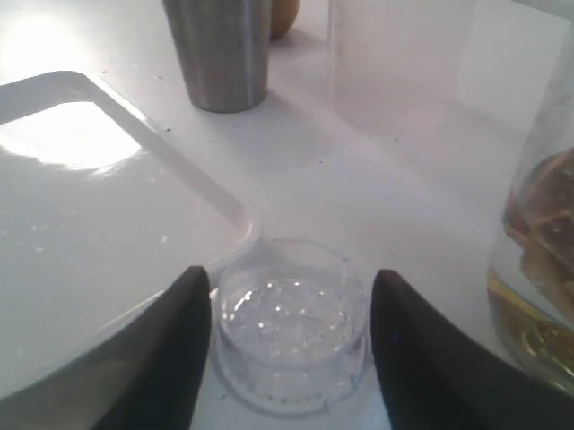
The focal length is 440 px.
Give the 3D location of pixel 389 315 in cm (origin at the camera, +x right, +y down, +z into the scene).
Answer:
(2.4, 2.8, 10.2)

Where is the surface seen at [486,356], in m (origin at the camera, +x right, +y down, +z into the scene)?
(0.035, 0.028, 0.078)

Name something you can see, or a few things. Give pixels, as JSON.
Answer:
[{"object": "lid", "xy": [291, 322]}, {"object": "measuring cup", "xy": [538, 268]}]

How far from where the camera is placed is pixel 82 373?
0.232ft

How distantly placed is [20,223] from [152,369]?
0.184 m

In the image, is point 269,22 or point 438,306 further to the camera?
point 269,22

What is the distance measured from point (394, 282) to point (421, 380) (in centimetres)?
3.0

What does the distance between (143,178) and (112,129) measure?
6.0 cm

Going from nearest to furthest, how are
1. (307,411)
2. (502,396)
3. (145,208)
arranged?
(502,396), (307,411), (145,208)

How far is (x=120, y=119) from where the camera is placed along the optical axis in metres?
0.296

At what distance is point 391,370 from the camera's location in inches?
4.01

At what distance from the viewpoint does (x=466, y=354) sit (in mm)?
78

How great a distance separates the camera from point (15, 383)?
0.157 metres

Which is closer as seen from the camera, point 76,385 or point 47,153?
point 76,385

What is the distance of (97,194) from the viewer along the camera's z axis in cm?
23.7

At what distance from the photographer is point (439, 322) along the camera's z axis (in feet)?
0.298

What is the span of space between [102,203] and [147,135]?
0.063 meters

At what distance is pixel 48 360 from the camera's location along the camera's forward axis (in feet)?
0.538
